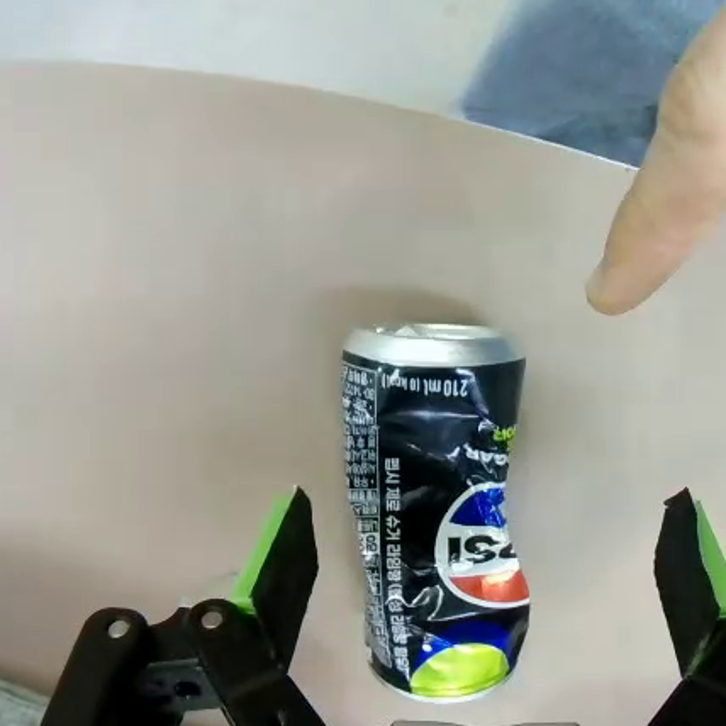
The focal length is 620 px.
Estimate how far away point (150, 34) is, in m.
0.770
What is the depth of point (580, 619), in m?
0.229
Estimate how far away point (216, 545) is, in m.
0.197
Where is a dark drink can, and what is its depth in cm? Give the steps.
Pixel: (440, 453)
Edge pixels: (354, 514), (505, 510)
Size in pixels = √((505 - 354)² + (514 - 510)²) = 151 px
Actual size ≈ 4.2 cm
Depth = focal length × actual size / size in pixels = 620 × 4.2 / 151 = 17.2 cm
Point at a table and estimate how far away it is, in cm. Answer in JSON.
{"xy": [111, 280], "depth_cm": 17.6}
